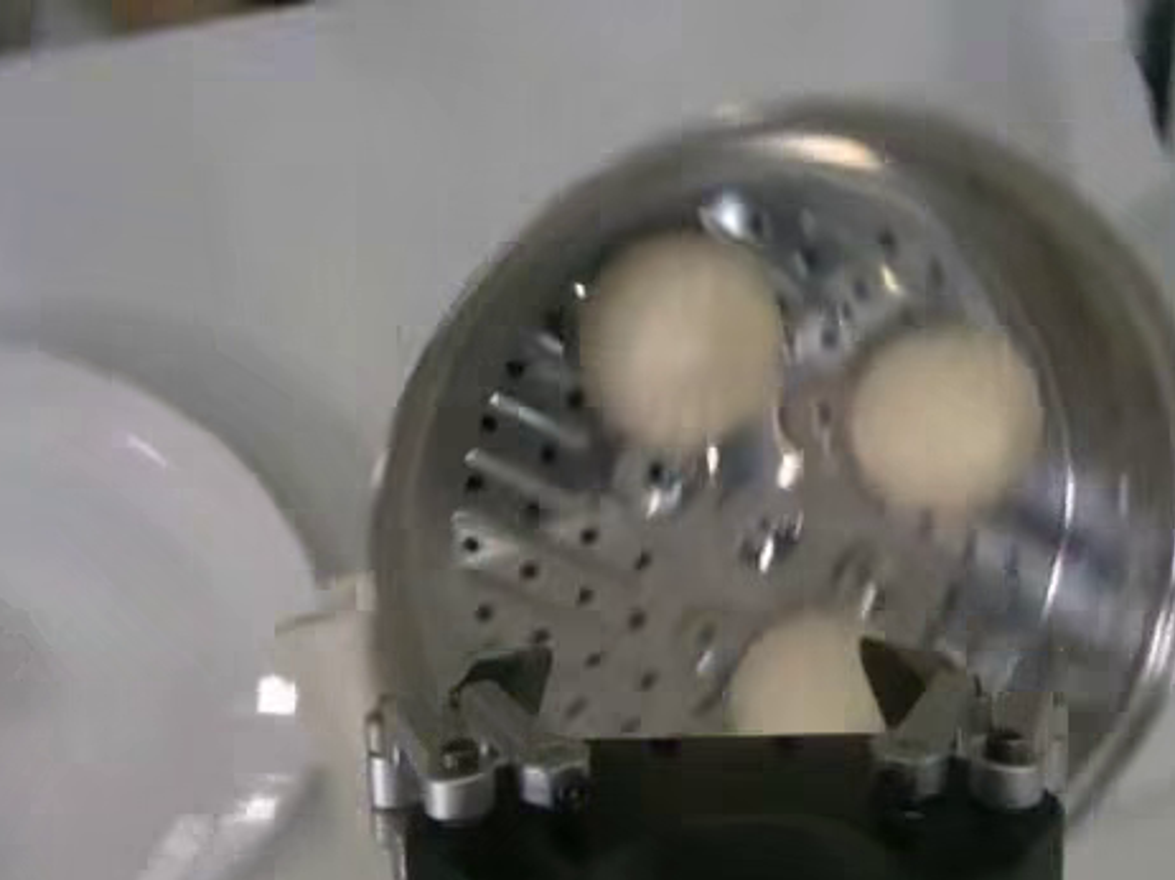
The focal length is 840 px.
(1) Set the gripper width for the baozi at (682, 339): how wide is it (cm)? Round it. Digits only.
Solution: 7
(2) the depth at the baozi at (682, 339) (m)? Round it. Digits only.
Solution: 0.29
